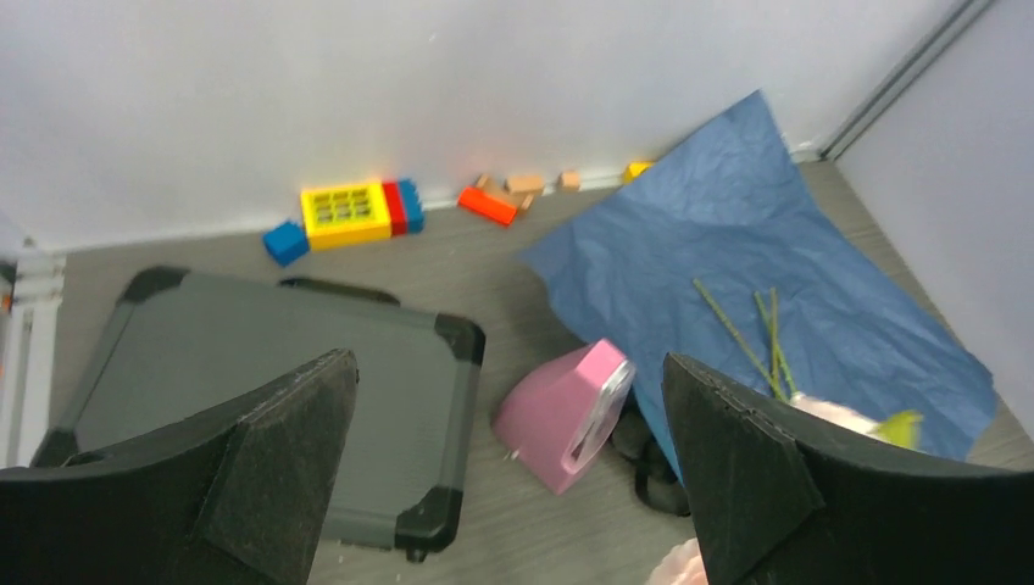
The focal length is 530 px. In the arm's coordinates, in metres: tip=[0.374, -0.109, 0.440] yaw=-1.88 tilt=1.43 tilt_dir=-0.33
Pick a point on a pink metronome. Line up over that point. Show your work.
Pink metronome: at (567, 414)
Where the gripper would land: (446, 528)
Offset right in the image ≈ 0.094 m
Offset up in the image ≈ 0.085 m
Image right, in the arm's axes = (cos(yaw), sin(yaw)) = (cos(-1.88), sin(-1.88)) = (-0.304, -0.953)
Image up, in the arm's axes = (-sin(yaw), cos(yaw)) = (0.953, -0.304)
Move = offset right · image right + offset up · image up = 0.094 · (-0.304, -0.953) + 0.085 · (0.953, -0.304) = (0.052, -0.115) m
Target = tip + move = (0.374, -0.109) + (0.052, -0.115) = (0.426, -0.224) m
Length of the move = √(0.052² + (-0.115)²) = 0.126 m
Lined up before moving (within 0.02 m)? 0.126 ≥ 0.02, so no
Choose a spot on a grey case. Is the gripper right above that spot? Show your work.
Grey case: at (268, 329)
Where the gripper would land: (446, 528)
Offset right in the image ≈ -0.173 m
Offset up in the image ≈ 0.161 m
Image right, in the arm's axes = (cos(yaw), sin(yaw)) = (cos(-1.88), sin(-1.88)) = (-0.304, -0.953)
Image up, in the arm's axes = (-sin(yaw), cos(yaw)) = (0.953, -0.304)
Move = offset right · image right + offset up · image up = -0.173 · (-0.304, -0.953) + 0.161 · (0.953, -0.304) = (0.206, 0.116) m
Target = tip + move = (0.374, -0.109) + (0.206, 0.116) = (0.580, 0.007) m
Length of the move = √(0.206² + 0.116²) = 0.236 m
Lined up (within 0.02 m)? 0.236 ≥ 0.02, so no
